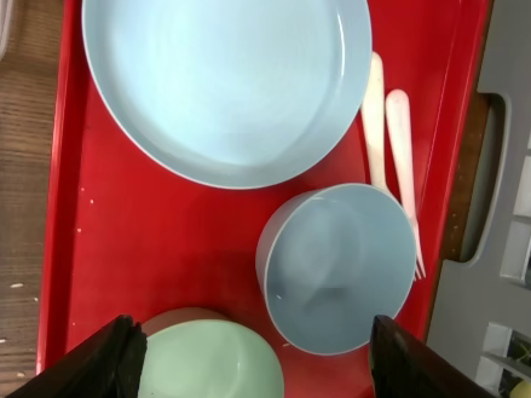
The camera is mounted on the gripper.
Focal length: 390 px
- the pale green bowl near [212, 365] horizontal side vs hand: left
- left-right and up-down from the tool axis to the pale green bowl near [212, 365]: left 1 inch / down 6 inches
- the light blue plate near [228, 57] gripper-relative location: left 1 inch / up 2 inches / forward 8 inches
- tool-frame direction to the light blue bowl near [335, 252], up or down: down
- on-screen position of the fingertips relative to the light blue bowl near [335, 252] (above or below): below
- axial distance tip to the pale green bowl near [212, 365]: 5 inches
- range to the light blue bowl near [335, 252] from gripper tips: 9 inches
